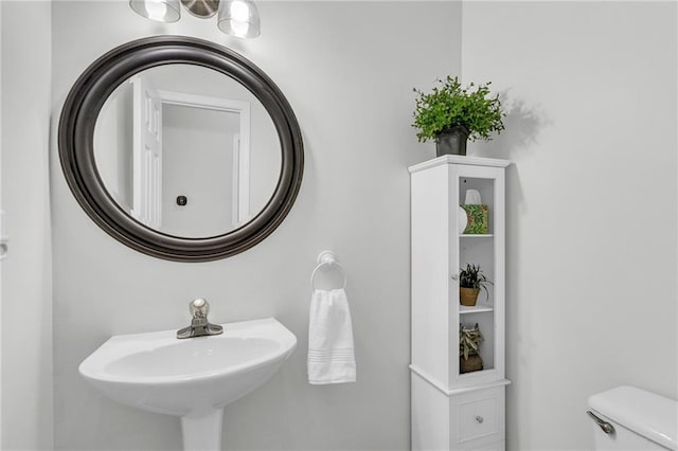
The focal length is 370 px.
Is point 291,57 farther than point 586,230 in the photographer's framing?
Yes

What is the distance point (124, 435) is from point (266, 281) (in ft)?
2.32

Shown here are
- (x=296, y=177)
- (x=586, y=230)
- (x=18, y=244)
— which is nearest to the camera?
(x=18, y=244)

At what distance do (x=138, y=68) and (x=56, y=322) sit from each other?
0.91 meters

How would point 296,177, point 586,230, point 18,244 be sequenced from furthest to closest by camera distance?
point 296,177 > point 586,230 > point 18,244

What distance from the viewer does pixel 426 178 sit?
154 cm

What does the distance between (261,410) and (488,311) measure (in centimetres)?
99

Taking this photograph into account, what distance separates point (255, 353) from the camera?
1288 millimetres

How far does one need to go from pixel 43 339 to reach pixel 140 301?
0.28 metres

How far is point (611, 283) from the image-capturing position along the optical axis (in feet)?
3.75

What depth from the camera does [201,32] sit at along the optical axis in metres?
1.37

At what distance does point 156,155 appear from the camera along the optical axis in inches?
52.5

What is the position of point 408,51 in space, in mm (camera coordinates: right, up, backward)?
(319, 801, -1697)

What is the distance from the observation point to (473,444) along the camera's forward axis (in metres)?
1.44

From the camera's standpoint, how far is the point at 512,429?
4.89 ft

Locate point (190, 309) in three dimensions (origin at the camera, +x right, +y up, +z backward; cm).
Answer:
(-53, -30, -130)

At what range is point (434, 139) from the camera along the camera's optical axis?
1542 millimetres

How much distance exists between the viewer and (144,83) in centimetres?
132

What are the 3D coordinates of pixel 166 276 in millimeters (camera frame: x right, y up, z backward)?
(-620, -185, -1330)

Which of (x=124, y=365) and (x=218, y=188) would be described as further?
(x=218, y=188)

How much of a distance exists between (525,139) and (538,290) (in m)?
0.59

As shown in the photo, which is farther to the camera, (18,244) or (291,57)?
(291,57)

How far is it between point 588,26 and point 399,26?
76 centimetres
